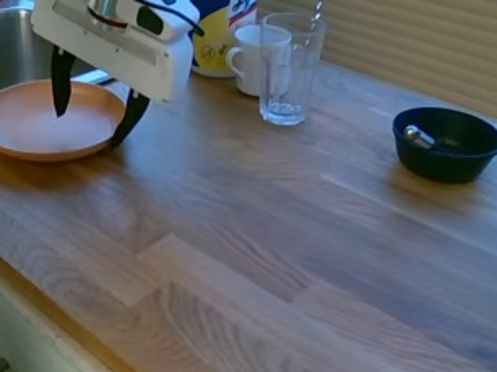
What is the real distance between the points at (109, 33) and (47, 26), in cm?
8.4
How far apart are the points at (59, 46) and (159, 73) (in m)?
0.141
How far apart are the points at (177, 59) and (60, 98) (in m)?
0.187
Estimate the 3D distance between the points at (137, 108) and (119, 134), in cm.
4.7
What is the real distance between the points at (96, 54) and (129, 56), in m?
0.044
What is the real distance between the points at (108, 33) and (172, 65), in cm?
8.9
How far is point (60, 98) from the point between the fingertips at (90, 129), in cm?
5.2
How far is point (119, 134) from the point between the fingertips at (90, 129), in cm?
5.4
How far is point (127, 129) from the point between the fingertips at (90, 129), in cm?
6.4
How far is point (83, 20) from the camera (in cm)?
70.8
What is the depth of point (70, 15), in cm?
71.4
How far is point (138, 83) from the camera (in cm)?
70.3
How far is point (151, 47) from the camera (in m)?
0.675
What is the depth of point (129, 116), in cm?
73.9
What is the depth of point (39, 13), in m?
0.732
